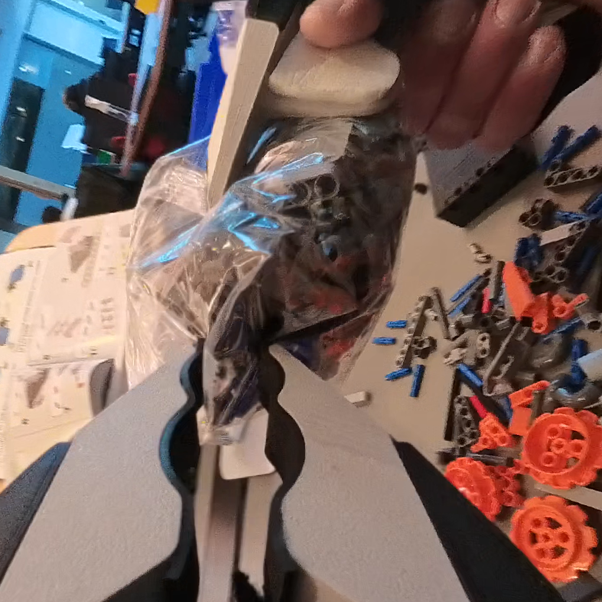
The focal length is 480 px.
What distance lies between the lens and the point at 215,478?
0.606 meters

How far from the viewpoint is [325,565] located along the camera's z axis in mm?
65

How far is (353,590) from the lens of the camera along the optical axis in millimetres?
61

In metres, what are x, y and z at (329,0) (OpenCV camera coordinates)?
(0.006, -0.094, 0.187)

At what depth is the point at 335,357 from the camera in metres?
0.159

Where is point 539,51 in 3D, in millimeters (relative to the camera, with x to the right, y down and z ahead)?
(81, -82, 209)

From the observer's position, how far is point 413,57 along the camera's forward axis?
0.214 m

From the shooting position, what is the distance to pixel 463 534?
0.241 ft

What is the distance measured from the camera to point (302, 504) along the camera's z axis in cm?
7.6

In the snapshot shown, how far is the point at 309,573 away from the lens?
62 millimetres

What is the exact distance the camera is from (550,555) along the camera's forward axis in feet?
0.738
